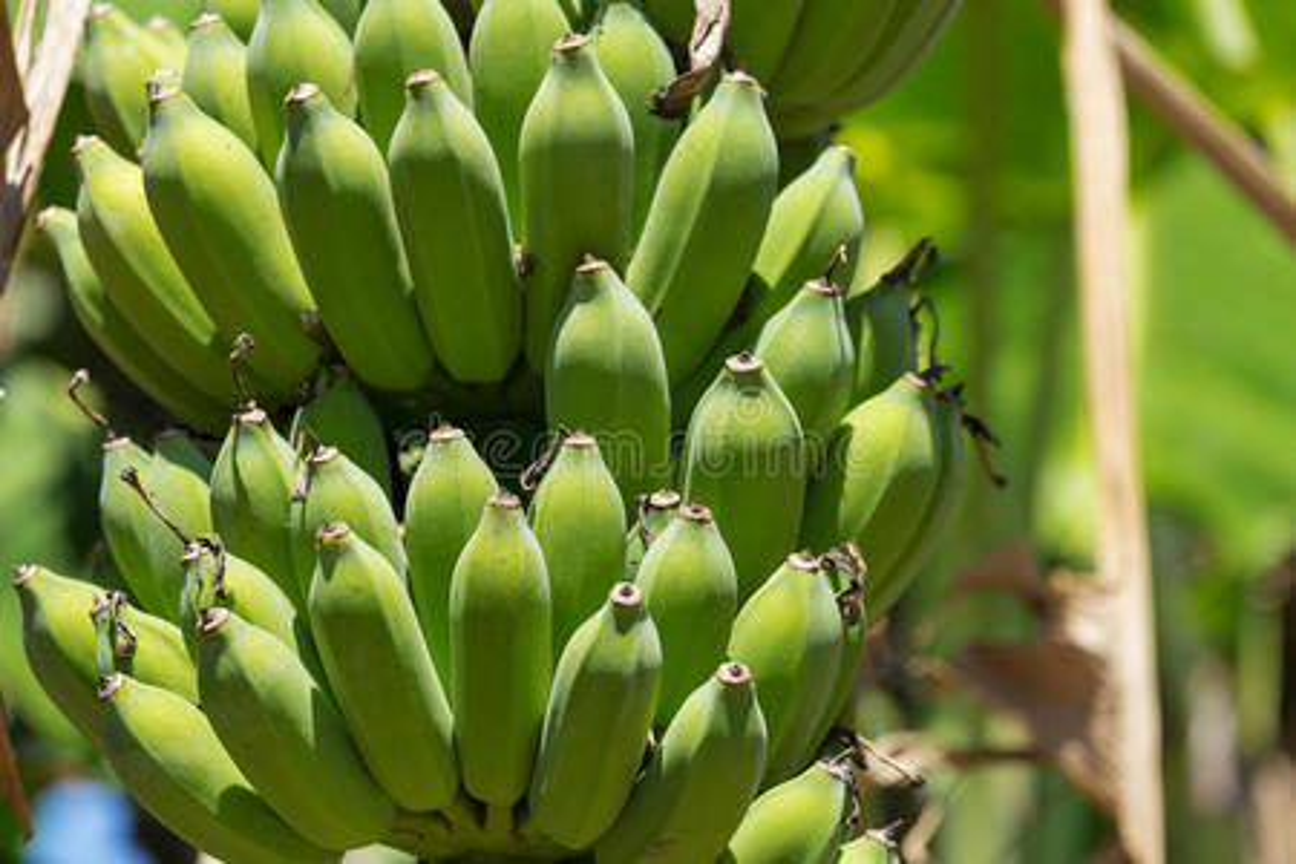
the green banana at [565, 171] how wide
about 0.038 m
